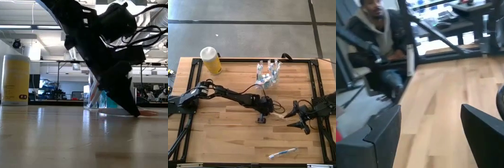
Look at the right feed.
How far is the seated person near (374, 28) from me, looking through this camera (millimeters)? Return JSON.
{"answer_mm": 1209}

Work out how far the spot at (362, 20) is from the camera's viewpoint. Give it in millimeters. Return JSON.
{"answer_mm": 1169}

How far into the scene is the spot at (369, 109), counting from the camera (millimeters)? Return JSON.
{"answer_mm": 1948}

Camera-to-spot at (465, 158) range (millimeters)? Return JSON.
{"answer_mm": 299}

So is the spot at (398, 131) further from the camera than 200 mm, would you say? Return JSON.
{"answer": false}

